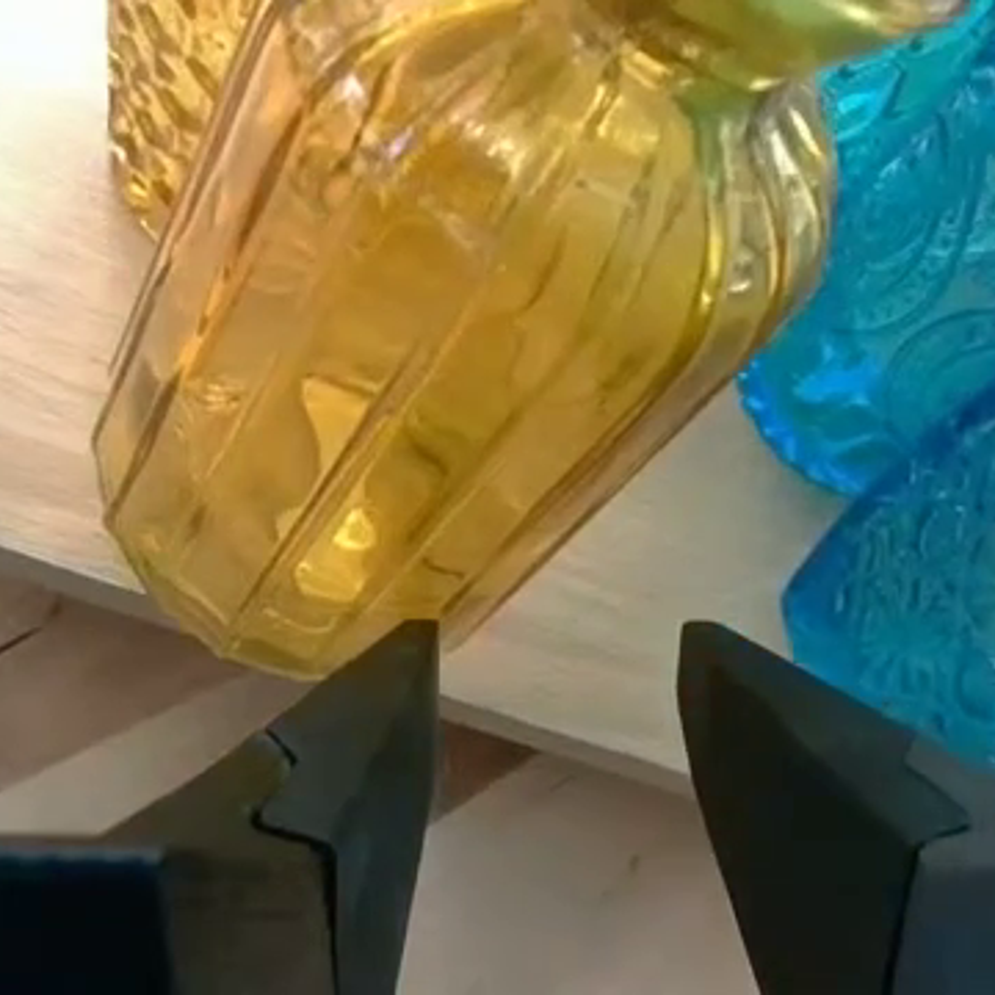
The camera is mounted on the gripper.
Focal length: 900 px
1. What lateral correction lines the TCP up with the yellow vase at (x=493, y=244)?
left by 10 millimetres
